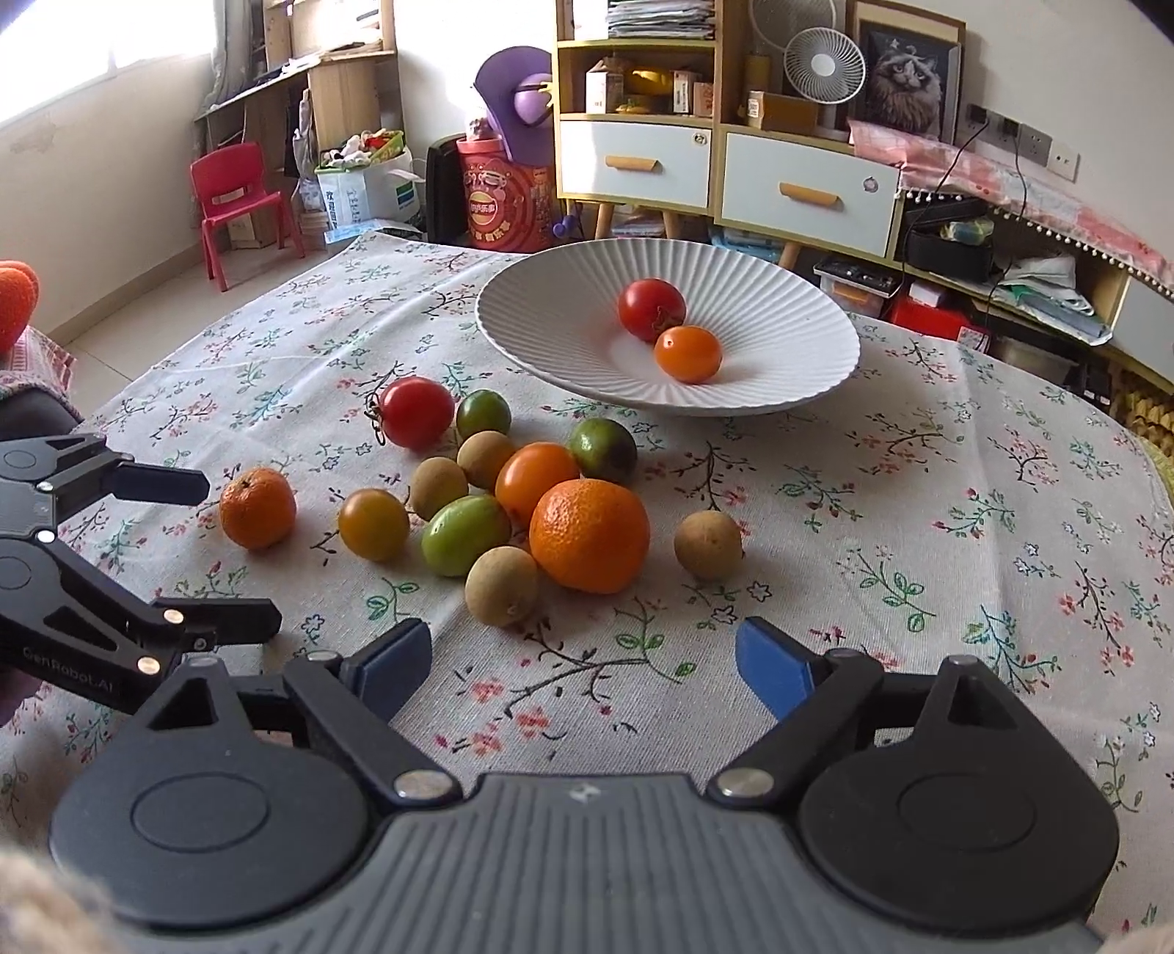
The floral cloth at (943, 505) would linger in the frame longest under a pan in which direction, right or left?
right
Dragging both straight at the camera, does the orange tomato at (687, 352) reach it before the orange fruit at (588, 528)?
no
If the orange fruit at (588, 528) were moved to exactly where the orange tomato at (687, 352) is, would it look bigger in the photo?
no
